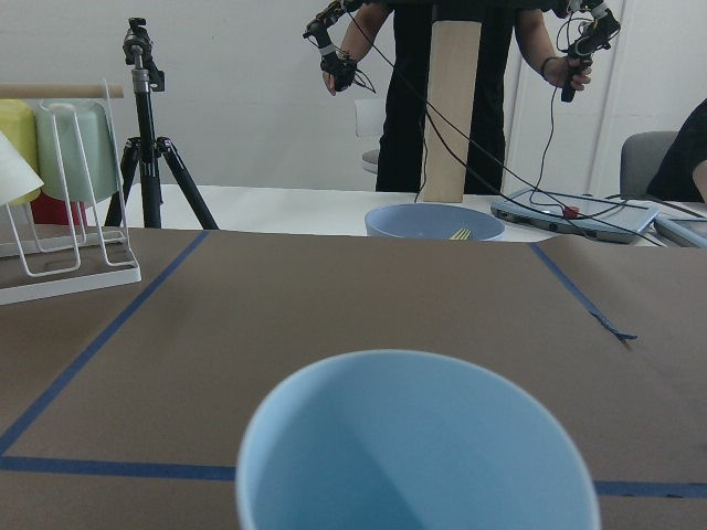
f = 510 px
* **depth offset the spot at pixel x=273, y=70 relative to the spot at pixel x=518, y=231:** 124.7 centimetres
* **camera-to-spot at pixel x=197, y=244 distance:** 58.7 centimetres
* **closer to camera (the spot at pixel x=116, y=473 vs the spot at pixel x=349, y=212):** the spot at pixel x=116, y=473
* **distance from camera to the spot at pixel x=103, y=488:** 25.5 centimetres
